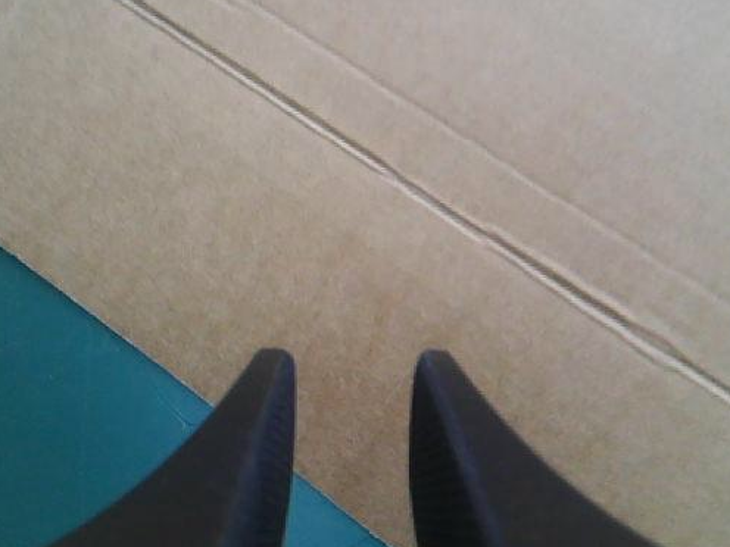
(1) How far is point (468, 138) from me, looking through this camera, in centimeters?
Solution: 24.5 centimeters
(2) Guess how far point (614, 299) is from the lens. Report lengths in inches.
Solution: 9.4 inches
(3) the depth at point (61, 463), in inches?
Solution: 9.7 inches
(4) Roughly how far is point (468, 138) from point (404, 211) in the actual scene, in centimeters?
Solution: 3.3 centimeters
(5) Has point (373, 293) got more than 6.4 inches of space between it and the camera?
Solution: yes
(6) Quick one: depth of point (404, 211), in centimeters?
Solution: 24.3 centimeters
